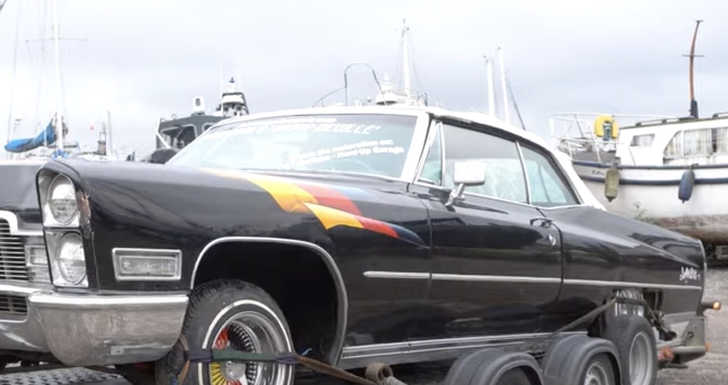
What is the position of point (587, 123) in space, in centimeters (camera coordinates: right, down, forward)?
(519, -159, 2182)

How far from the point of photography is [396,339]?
4.43 metres

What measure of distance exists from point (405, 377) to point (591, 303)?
5.24 feet

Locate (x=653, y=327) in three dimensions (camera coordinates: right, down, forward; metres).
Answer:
(2.10, 0.99, 6.83)

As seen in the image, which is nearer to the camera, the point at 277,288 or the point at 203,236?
the point at 203,236

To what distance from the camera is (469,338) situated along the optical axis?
498 cm

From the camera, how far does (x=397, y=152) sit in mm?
4895

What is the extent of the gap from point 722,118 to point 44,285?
18.8 meters

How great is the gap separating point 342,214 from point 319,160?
3.06 ft

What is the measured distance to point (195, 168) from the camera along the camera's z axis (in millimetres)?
3687

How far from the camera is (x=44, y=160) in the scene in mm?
3329

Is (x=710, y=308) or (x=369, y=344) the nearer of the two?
(x=369, y=344)

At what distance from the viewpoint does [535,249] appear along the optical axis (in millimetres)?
5321

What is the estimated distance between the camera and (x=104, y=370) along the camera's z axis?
4.38m

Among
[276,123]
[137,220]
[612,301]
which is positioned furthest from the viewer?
[612,301]

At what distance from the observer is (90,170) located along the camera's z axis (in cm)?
316

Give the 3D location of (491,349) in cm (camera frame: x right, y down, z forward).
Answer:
(68, 84, 497)

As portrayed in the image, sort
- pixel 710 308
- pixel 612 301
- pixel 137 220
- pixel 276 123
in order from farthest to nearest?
1. pixel 710 308
2. pixel 612 301
3. pixel 276 123
4. pixel 137 220

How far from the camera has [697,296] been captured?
299 inches

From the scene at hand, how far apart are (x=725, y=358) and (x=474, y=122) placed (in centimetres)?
489

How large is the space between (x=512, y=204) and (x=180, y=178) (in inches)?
101

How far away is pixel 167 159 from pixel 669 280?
380cm

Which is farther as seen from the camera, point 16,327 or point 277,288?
point 277,288
